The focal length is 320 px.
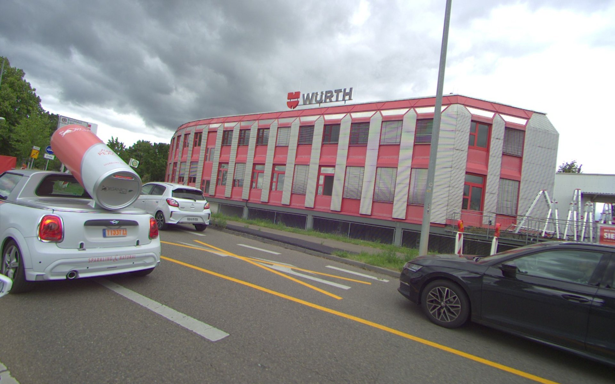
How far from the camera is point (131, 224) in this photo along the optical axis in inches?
168

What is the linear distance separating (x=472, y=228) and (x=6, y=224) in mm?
17352

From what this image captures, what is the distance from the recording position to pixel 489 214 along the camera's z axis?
17282 mm

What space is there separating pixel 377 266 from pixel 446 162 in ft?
37.4

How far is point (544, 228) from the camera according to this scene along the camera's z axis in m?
17.9

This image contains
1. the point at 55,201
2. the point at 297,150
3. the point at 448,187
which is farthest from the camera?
the point at 297,150

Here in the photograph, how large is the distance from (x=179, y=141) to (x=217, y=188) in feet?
31.4

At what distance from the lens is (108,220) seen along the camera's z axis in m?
4.05

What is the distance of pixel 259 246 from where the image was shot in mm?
9443

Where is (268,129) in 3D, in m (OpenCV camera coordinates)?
(-3.26, -5.45, 25.23)

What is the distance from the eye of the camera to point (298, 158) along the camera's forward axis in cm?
2315

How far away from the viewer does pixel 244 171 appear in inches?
1032

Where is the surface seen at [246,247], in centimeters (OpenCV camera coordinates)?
(-175, 128, 888)

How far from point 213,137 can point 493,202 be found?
2300 centimetres

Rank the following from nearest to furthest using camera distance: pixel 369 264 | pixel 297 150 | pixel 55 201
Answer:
pixel 55 201
pixel 369 264
pixel 297 150

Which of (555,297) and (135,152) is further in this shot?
(135,152)

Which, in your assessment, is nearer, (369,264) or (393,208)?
(369,264)

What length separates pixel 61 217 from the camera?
145 inches

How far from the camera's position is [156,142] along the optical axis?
6438 cm

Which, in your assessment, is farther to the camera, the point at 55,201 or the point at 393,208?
the point at 393,208

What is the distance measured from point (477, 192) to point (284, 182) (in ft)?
44.0

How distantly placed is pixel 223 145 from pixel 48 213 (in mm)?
25389

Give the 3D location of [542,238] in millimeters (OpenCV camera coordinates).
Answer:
(10927, 1696, 14795)
